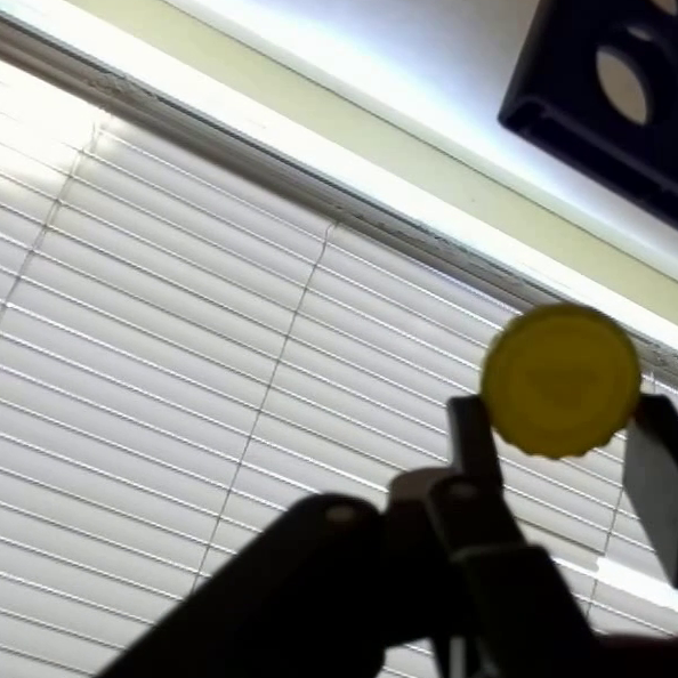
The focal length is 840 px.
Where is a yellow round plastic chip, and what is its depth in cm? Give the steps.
Pixel: (562, 365)
Opposite edges: (526, 312), (593, 446)
Size in pixels = √((593 - 526)² + (446 - 312)²) = 150 px
Actual size ≈ 2.9 cm
Depth = focal length · actual size / size in pixels = 840 · 2.9 / 150 = 16.2 cm
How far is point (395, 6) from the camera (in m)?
0.566
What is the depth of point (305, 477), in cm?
64.0
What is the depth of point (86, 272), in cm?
60.5
